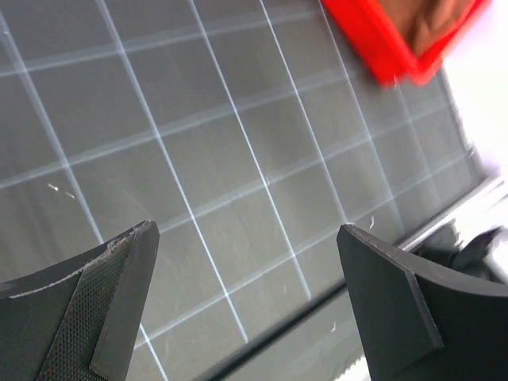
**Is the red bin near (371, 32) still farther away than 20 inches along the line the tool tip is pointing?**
No

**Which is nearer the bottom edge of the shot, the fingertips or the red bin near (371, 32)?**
The fingertips

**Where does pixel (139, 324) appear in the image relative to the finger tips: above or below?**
Below

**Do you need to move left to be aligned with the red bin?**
No

